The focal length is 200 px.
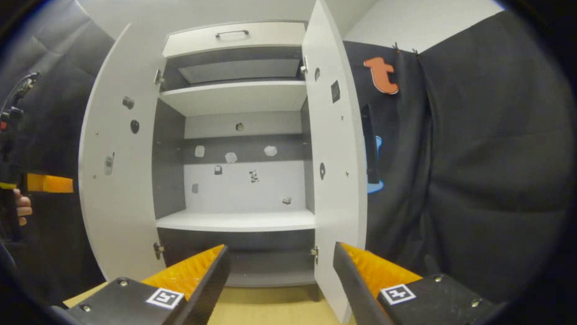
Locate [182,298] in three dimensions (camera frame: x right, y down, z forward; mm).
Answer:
(-50, 74, 63)

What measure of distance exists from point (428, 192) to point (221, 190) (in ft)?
3.453

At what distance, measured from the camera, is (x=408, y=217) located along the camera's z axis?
89.4 centimetres

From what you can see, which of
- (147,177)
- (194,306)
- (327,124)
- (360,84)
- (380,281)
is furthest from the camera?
(360,84)

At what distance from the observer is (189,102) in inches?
24.40

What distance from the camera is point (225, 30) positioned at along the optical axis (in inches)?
20.74

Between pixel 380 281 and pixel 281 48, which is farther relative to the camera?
pixel 281 48

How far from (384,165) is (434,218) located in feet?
1.536

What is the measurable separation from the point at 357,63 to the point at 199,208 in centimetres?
114.7

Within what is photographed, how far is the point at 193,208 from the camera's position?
779 millimetres

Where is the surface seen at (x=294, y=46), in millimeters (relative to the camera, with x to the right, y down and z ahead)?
(23, -435, 557)

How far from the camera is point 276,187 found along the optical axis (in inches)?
32.86

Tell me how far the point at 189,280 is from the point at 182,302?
28 mm

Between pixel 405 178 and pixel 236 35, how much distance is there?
1.013 meters

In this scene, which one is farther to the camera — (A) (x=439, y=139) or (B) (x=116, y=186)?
(A) (x=439, y=139)

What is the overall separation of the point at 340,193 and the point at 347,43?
3.581 feet

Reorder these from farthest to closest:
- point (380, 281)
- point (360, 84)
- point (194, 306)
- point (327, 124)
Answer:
point (360, 84), point (327, 124), point (380, 281), point (194, 306)

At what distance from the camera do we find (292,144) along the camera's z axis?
2.760 ft

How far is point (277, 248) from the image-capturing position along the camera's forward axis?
0.823m

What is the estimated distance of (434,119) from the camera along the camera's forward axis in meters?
0.842

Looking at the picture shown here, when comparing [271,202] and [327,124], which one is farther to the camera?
[271,202]

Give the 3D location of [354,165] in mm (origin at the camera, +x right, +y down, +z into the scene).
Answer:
(95, 4, 274)

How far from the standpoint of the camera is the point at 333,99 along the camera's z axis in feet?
1.140
